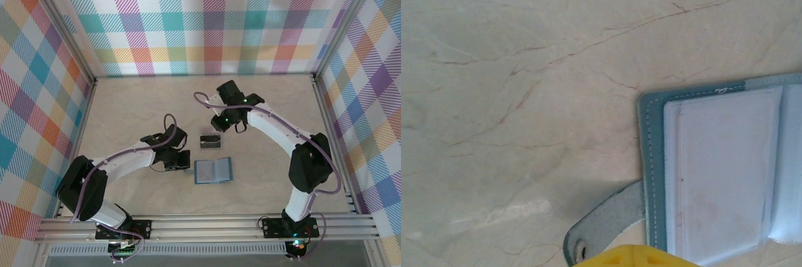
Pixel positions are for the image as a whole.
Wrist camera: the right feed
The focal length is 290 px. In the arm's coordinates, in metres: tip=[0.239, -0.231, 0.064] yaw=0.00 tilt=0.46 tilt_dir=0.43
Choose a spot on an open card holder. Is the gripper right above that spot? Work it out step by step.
Open card holder: at (756, 171)
Going straight down, the gripper lands at: (594, 207)
Error right in the image ≈ 0.088 m
Error up in the image ≈ 0.005 m
Image right, in the arm's axes = (cos(yaw), sin(yaw)) = (cos(0.00), sin(0.00)) = (1.000, 0.000)
Image up, in the arm's axes = (-sin(yaw), cos(yaw)) = (0.000, 1.000)
Move = error right * image right + error up * image up = 0.088 * (1.000, 0.000) + 0.005 * (0.000, 1.000) = (0.088, 0.005) m
New position = tip + move = (0.239, -0.231) + (0.088, 0.005) = (0.327, -0.226) m
Distance to move = sqrt(0.088^2 + 0.005^2) = 0.088 m
Lined up (within 0.02 m)? 0.088 >= 0.02, so no
